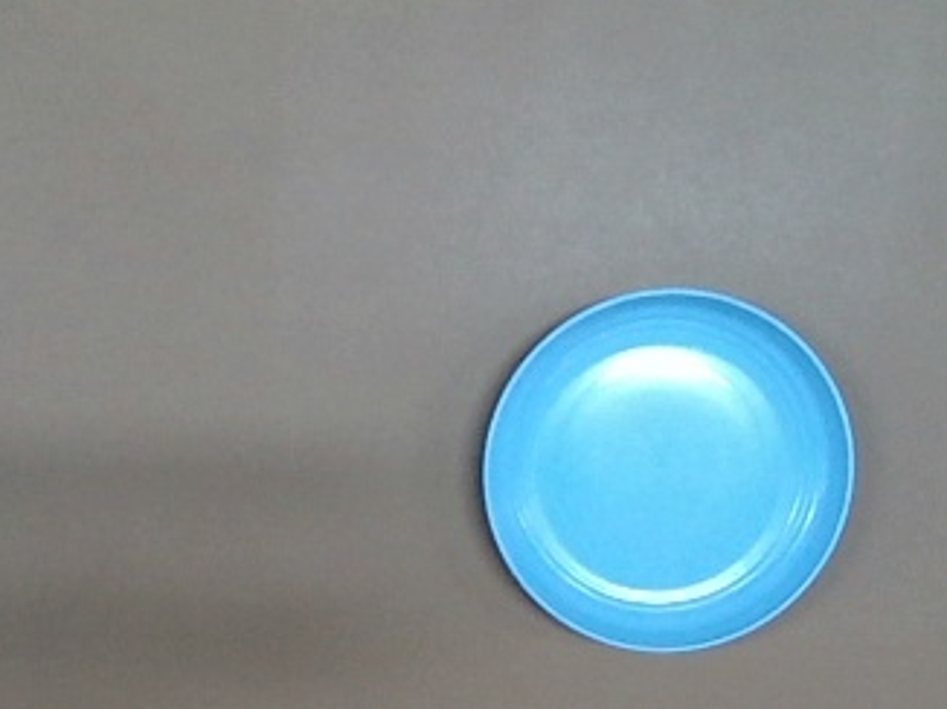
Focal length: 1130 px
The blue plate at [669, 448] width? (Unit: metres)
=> 0.196 m
